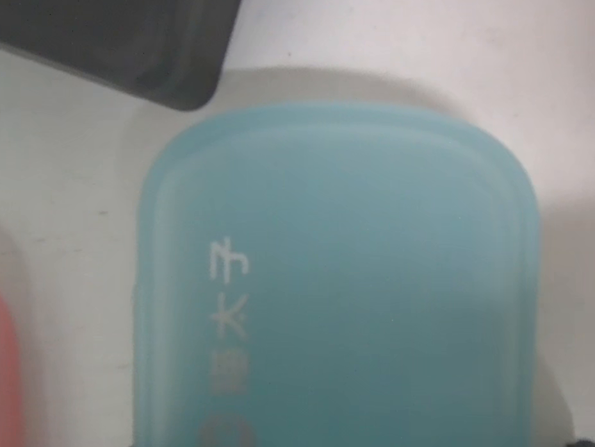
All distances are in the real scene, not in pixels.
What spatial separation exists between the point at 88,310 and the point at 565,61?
0.328 feet

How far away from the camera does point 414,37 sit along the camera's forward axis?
7.8cm

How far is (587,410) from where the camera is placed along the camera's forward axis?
7.3 centimetres

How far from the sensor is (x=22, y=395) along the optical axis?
94mm

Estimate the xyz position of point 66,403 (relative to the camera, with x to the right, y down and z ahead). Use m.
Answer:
(-0.043, 0.033, 0.092)

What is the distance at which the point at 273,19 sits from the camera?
0.081m

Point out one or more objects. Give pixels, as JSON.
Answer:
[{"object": "teal case", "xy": [332, 339]}]

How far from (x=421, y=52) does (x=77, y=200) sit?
7.0 centimetres

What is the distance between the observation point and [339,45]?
8.0cm

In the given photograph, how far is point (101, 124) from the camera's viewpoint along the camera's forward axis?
88 mm

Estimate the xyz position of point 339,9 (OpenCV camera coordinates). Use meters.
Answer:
(0.008, -0.037, 0.079)

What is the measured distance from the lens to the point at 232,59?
8.3 cm

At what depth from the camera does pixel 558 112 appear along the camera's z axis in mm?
73
